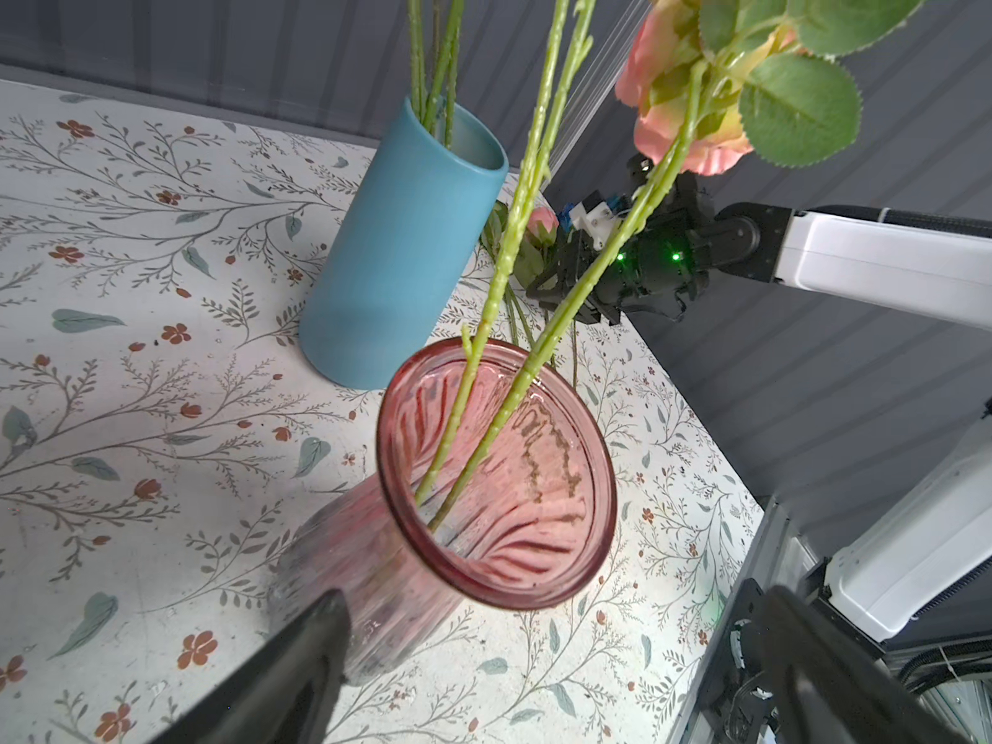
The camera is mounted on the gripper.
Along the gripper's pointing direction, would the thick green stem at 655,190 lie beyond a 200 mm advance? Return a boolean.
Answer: false
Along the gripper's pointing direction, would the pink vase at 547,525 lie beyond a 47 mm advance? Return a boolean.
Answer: true
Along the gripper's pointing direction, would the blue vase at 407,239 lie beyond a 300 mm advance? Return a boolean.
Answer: false
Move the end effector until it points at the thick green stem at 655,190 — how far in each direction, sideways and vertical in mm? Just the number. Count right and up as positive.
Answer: 38, 74
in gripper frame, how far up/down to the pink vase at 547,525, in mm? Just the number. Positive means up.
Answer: -45
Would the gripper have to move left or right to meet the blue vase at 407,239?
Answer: left
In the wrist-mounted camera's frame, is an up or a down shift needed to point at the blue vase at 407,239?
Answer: up
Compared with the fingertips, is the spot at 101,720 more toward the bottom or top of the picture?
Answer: bottom
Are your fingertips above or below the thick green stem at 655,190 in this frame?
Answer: below
